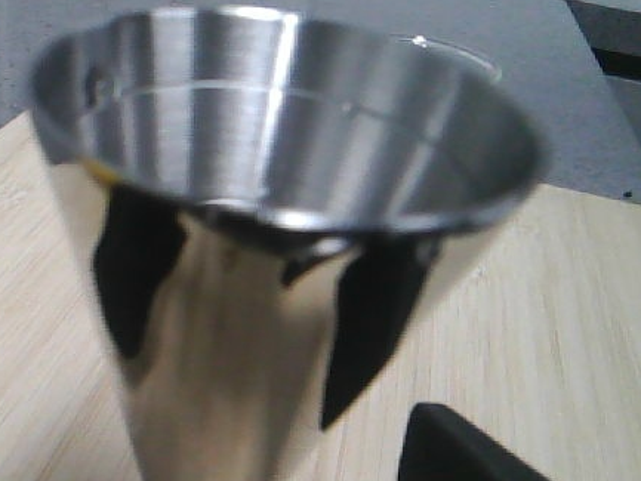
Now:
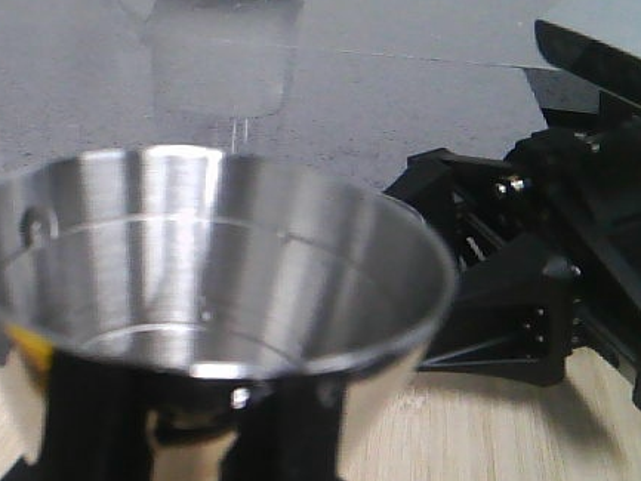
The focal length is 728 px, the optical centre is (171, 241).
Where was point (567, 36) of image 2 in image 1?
moved
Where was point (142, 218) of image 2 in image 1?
moved
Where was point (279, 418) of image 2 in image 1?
on the gripper
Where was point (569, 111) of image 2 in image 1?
[611, 52]
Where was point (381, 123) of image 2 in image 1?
[421, 33]
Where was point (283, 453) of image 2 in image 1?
on the gripper
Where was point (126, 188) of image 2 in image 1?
moved
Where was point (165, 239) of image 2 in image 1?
moved
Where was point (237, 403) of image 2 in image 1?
moved
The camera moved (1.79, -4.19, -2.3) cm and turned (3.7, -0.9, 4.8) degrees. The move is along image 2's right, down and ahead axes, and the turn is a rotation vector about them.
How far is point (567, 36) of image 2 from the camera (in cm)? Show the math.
In image 1: it moved, so can't triangulate
Estimated depth ≈ 24.9 cm
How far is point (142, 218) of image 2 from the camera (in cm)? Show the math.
In image 1: it moved, so can't triangulate
Estimated depth ≈ 11.9 cm
